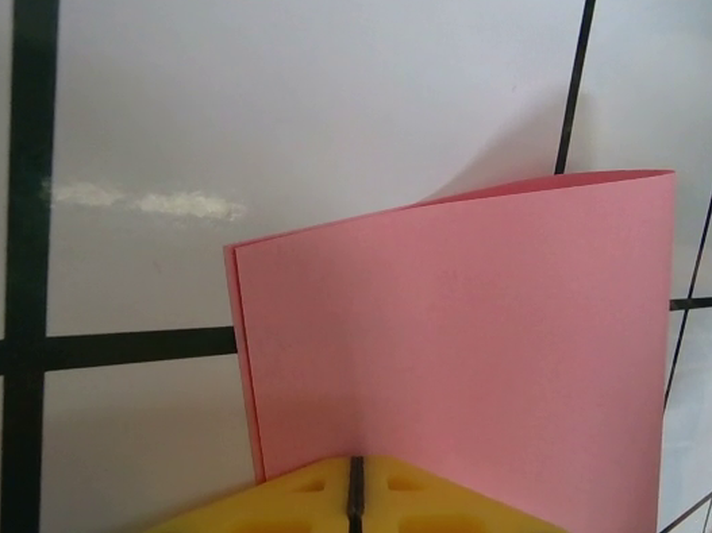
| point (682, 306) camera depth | 18.3 cm |
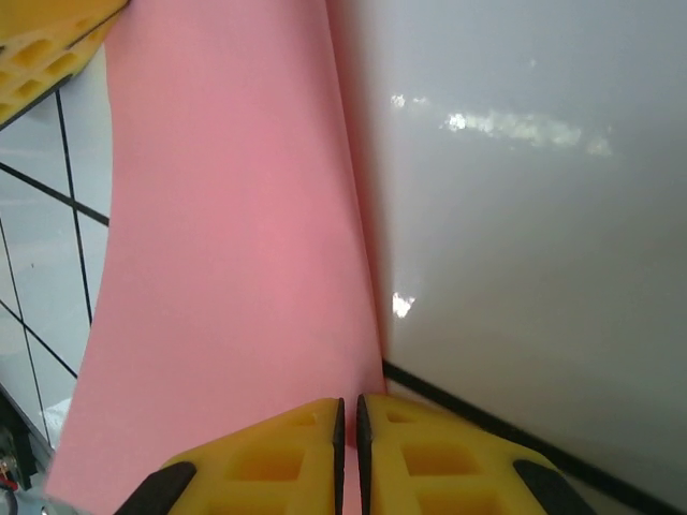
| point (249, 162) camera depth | 9.9 cm |
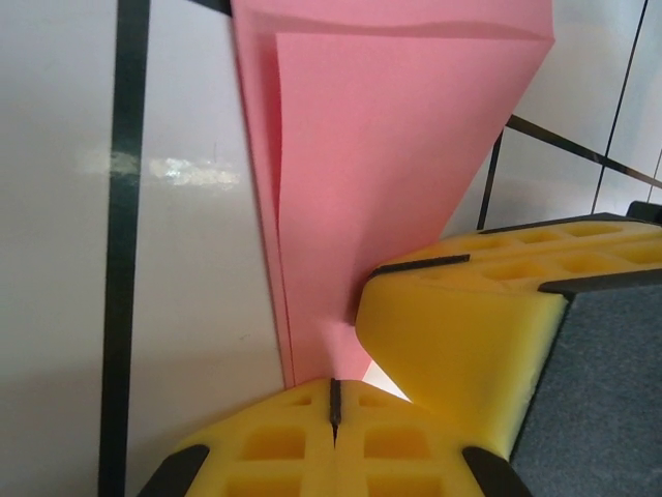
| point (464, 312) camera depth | 7.1 cm |
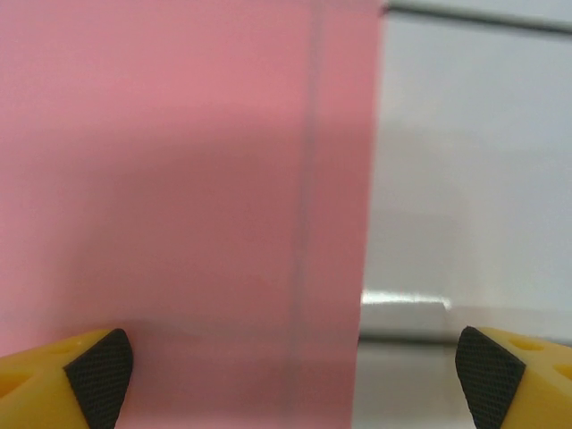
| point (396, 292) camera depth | 10.1 cm |
